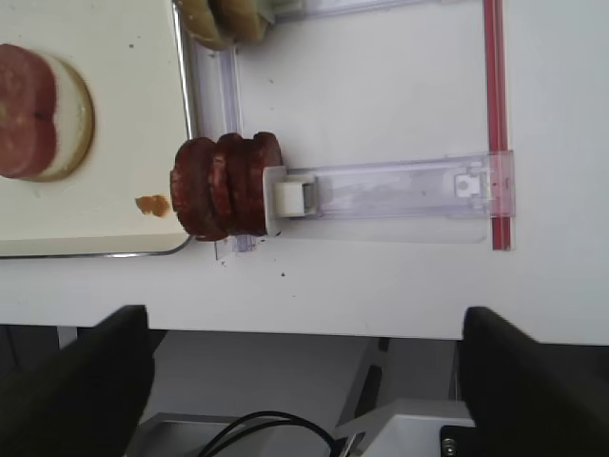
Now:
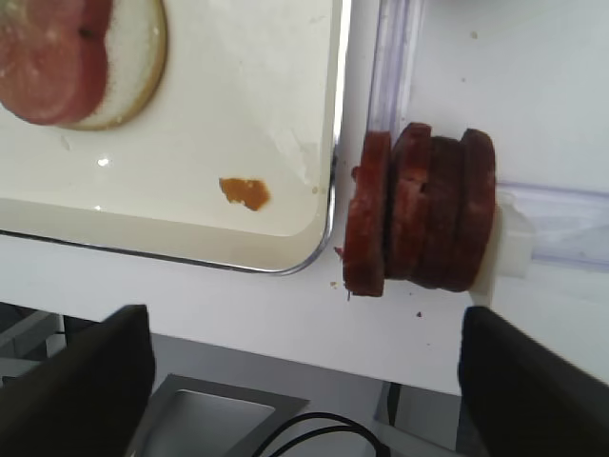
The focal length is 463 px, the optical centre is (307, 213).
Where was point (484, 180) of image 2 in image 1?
[257, 154]
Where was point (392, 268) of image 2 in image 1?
[222, 221]
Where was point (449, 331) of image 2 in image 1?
[304, 283]
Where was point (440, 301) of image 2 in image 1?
[293, 261]
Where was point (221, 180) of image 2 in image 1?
[136, 199]
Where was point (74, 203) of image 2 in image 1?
[44, 235]
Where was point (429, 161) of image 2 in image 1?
[228, 150]
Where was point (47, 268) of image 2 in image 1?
[29, 290]
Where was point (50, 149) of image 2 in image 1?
[27, 199]
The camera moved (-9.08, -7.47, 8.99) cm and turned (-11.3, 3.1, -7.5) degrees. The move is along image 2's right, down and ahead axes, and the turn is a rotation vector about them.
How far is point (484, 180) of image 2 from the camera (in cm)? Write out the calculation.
Same point in image 1: (257, 154)
Lens distortion: small
Corrected for the turn = (257, 154) rotated by (11.3, -3.1, 7.5) degrees = (243, 49)
Parallax in x = 243 − 484 = -241 px
Pixels from centre = 243 − 307 = -64 px
Depth = (focal length × move right − pixels from centre × move ahead) / parallax = (463 × (-9.08) − (-64) × 8.99) / (-241) = (-4204.04 − (-575.36)) / (-241) = -3628.68 / (-241) = 15.1 cm
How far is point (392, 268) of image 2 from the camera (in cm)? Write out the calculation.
Same point in image 1: (222, 221)
Lens distortion: small
Corrected for the turn = (222, 221) rotated by (11.3, -3.1, 7.5) degrees = (200, 115)
Parallax in x = 200 − 392 = -192 px
Pixels from centre = 200 − 307 = -107 px
Depth = (focal length × move right − pixels from centre × move ahead) / parallax = (463 × (-9.08) − (-107) × 8.99) / (-192) = (-4204.04 − (-961.93)) / (-192) = -3242.11 / (-192) = 16.9 cm
